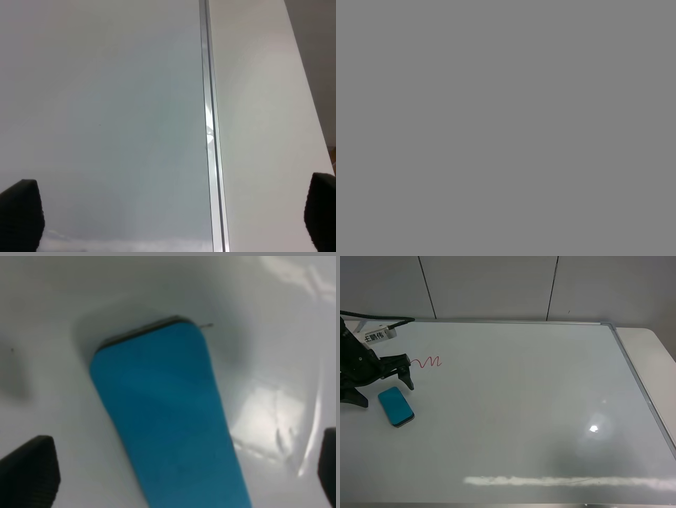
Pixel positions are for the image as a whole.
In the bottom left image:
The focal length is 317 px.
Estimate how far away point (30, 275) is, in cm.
12.8
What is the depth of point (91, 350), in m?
0.140
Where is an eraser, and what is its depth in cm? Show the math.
Position in the image: (168, 414)
Opposite edges: (121, 438), (222, 410)
Size in pixels = √((222 - 121)² + (438 - 410)²) = 105 px
Physical size ≈ 4.8 cm
Distance = focal length × physical size / size in pixels = 317 × 4.8 / 105 = 14.5 cm
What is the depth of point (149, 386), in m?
0.137
